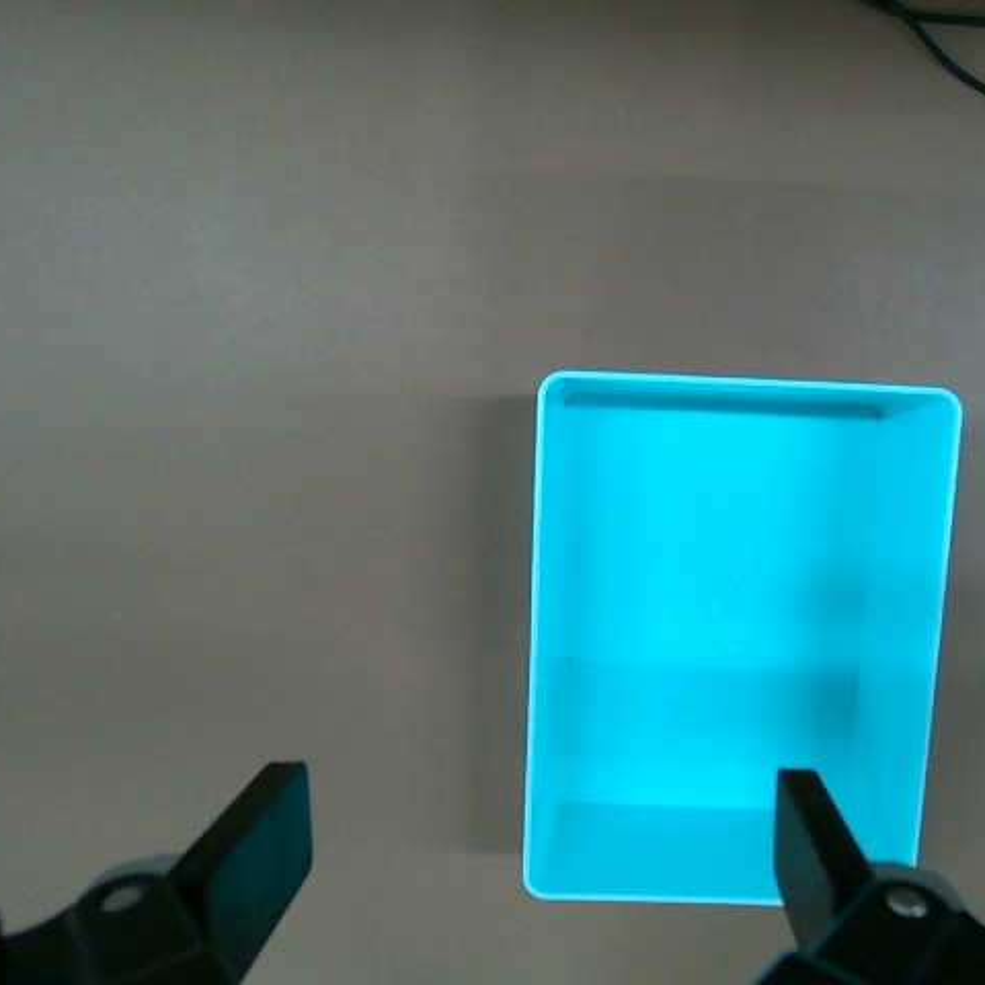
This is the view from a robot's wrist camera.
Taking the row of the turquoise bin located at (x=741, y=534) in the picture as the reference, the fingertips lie below it.
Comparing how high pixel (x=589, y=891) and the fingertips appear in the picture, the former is lower.
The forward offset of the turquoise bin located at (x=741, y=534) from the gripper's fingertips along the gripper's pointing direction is 16 inches.
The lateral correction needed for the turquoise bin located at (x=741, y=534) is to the right.
